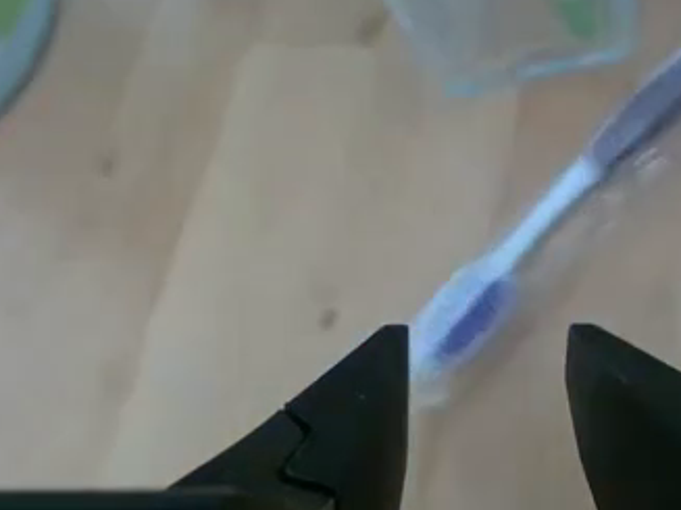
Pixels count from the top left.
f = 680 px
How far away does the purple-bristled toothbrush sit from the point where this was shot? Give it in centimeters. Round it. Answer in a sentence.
The distance from the camera to the purple-bristled toothbrush is 17 centimetres.

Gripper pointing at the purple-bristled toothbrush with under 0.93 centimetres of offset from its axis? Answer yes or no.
No

